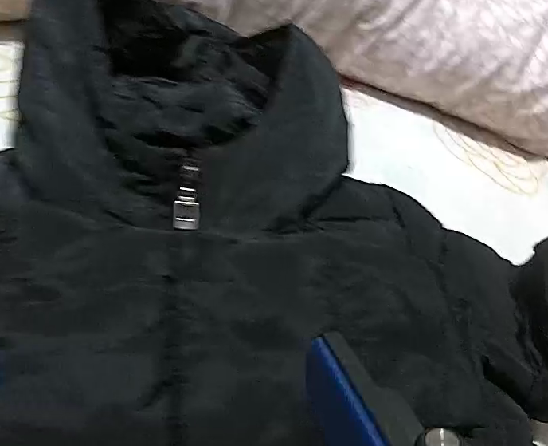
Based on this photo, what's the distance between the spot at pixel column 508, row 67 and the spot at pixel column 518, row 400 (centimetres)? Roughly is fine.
about 42 centimetres
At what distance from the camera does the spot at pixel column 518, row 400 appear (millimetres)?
about 317 millimetres
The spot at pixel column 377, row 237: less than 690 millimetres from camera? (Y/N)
Y
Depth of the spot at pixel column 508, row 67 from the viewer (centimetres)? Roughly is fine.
about 56 centimetres
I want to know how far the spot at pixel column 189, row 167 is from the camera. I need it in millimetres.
about 316 millimetres
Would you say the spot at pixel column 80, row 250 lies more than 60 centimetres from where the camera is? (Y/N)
N
